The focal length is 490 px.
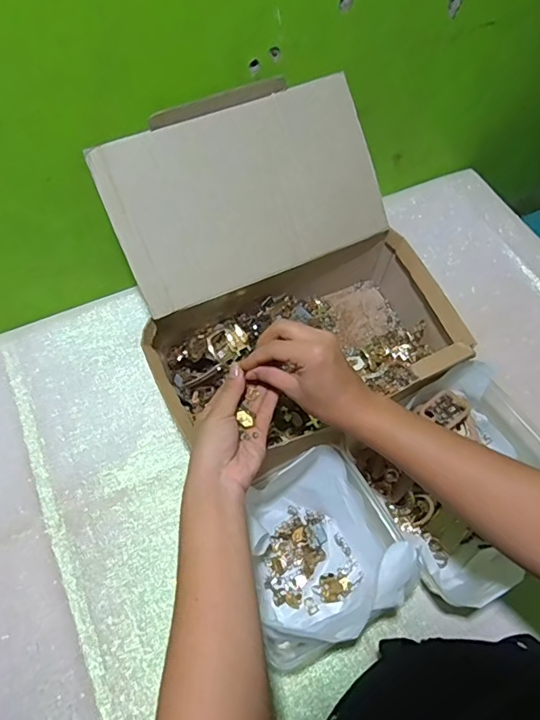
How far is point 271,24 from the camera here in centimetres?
50.1

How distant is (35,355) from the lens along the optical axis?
654 millimetres

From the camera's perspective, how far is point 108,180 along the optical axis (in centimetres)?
52.5

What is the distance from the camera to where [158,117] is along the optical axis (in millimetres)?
525

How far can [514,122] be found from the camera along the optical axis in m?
0.80

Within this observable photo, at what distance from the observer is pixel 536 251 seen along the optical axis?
722 mm

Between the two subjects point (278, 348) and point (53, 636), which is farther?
point (53, 636)

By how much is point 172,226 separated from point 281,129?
0.566ft

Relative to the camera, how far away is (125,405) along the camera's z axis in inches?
24.35

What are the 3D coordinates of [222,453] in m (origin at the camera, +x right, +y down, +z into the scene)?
(-0.040, 0.077, 0.405)

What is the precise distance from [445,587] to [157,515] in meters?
0.31

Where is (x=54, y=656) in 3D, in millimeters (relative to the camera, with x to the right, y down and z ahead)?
(-213, 293, 483)

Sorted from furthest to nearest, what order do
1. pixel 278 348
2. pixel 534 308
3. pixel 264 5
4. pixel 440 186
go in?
pixel 440 186 > pixel 534 308 > pixel 264 5 > pixel 278 348

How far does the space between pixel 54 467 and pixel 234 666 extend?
0.35m

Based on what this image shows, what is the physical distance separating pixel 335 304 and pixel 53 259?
38.2 centimetres

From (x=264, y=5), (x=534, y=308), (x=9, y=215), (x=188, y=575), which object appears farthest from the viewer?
(x=534, y=308)

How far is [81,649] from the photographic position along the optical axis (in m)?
0.49

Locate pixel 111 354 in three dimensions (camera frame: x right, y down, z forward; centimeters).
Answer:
(-21.3, -0.8, 65.7)

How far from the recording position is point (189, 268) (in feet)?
1.84

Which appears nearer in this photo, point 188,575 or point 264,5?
point 188,575

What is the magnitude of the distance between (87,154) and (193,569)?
0.42m

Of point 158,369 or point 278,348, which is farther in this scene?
point 158,369

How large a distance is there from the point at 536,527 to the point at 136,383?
47.2 cm
